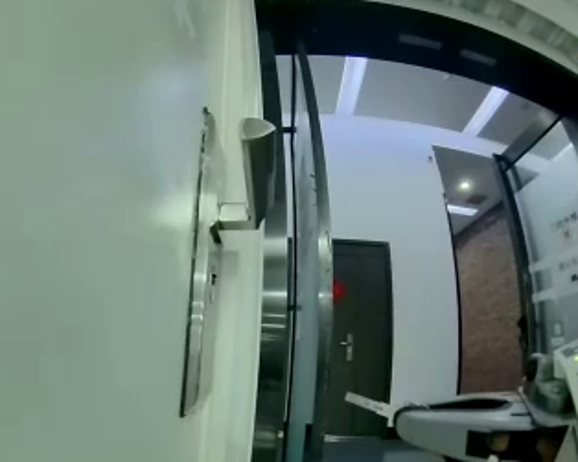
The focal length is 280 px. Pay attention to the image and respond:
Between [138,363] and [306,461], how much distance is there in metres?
0.630

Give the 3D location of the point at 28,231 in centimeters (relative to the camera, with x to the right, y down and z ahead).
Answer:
(-8.0, -0.6, 6.5)

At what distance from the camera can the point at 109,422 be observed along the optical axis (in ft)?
0.298

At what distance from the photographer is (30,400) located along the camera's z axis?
5.0 cm

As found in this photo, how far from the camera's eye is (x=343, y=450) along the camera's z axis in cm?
234.0

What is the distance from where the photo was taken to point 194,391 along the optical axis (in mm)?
206

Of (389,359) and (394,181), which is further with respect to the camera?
(394,181)

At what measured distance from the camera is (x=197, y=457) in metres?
0.220

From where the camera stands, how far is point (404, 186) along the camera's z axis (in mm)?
3994

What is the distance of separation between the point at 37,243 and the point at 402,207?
4.103 metres

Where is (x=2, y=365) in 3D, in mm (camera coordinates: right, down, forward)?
(-79, 32, 44)

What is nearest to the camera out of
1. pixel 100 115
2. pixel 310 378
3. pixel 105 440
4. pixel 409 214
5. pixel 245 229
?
pixel 105 440

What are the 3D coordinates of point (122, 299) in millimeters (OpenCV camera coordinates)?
(-83, 31, 121)

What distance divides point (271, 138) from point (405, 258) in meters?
3.661

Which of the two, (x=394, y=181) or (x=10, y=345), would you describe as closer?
(x=10, y=345)

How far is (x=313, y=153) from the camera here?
0.902m

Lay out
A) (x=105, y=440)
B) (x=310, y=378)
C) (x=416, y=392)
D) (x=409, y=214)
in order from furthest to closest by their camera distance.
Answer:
(x=409, y=214)
(x=416, y=392)
(x=310, y=378)
(x=105, y=440)

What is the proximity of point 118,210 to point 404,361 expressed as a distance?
3.536 metres

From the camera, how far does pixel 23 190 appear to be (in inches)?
2.56

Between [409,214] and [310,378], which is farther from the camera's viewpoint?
[409,214]

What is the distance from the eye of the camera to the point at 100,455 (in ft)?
0.253

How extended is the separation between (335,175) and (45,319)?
13.099ft

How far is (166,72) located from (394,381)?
3488 millimetres
